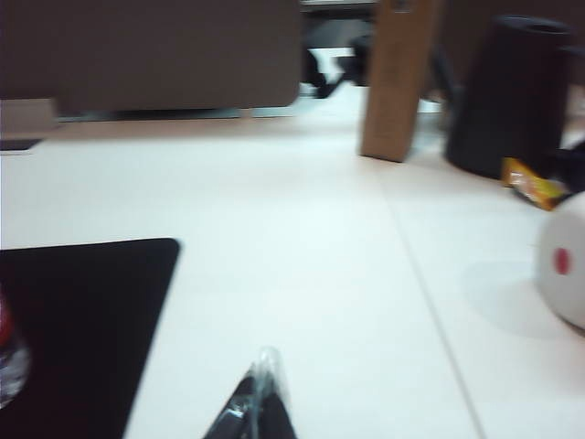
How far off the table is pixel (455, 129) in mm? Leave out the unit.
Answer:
42
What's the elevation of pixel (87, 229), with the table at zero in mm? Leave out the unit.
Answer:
0
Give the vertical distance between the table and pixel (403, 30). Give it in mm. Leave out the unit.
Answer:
163
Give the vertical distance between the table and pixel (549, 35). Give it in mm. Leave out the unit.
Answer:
163
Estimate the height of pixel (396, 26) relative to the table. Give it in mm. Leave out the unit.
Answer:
168
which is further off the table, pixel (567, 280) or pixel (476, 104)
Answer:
pixel (476, 104)
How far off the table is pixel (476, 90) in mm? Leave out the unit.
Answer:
96
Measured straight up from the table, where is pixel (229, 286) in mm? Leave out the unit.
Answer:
0
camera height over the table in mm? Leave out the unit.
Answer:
227
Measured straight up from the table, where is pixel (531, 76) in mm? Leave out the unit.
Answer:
120
